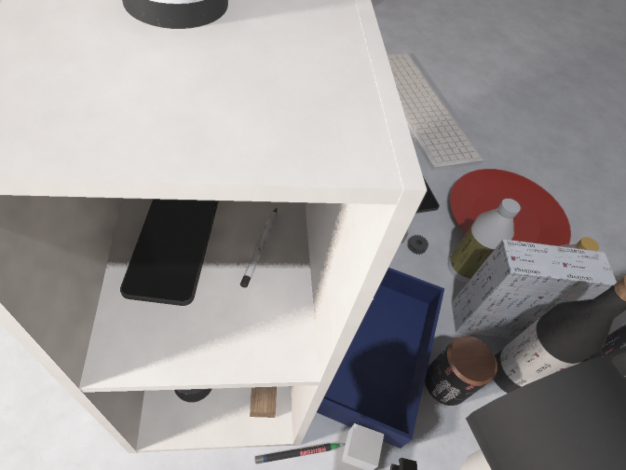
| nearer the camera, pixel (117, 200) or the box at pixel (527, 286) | pixel (117, 200) |
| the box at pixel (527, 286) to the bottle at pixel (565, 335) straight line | 8.9 centimetres |
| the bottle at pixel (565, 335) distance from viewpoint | 60.1 centimetres |
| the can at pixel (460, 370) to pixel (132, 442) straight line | 45.9 centimetres |
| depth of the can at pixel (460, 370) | 64.3 centimetres |
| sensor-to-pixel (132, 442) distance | 59.7 centimetres |
